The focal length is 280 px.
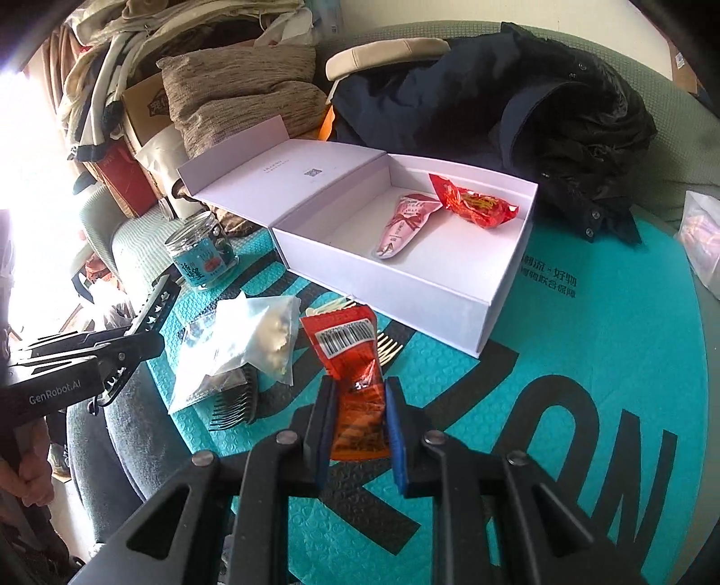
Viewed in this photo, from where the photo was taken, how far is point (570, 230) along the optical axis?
274 mm

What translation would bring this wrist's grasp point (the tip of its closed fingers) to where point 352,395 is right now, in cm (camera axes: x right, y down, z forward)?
(-0.3, -0.1, -1.8)

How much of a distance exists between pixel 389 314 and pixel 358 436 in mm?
151

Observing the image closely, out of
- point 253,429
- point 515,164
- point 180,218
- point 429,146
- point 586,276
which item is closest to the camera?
point 253,429

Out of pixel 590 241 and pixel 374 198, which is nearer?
pixel 590 241

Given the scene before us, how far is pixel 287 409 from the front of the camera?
0.662 feet

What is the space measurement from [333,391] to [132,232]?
883mm

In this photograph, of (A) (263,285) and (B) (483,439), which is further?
(A) (263,285)

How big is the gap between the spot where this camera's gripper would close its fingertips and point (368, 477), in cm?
8.0

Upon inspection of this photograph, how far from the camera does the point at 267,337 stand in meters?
0.229

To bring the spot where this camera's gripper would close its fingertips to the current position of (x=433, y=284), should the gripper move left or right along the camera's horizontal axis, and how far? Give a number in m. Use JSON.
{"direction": "right", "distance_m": 0.049}

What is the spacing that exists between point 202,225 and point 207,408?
0.719 feet

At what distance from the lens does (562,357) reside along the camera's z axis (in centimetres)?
18.4

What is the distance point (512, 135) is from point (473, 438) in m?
0.313

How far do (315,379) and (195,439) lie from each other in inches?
4.61

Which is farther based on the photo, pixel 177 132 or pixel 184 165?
pixel 177 132

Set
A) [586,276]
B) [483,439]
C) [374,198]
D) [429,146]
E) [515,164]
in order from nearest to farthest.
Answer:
1. [483,439]
2. [586,276]
3. [515,164]
4. [429,146]
5. [374,198]

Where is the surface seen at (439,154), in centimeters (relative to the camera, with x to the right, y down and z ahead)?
(11.3, -21.7, 32.7)

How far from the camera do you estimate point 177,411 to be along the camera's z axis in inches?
7.74

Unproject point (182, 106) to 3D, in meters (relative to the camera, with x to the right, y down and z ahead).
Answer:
(-0.335, -0.389, 0.335)

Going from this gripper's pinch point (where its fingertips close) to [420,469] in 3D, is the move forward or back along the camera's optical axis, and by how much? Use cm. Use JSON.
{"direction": "back", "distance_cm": 6.3}

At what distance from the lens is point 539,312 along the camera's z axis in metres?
0.216

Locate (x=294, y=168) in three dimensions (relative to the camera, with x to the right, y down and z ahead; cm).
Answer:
(-9.0, -20.4, 35.0)

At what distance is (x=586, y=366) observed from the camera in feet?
0.564

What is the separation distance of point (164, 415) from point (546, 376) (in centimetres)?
33.2

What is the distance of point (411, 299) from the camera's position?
8.11 inches

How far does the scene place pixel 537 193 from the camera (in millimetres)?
267
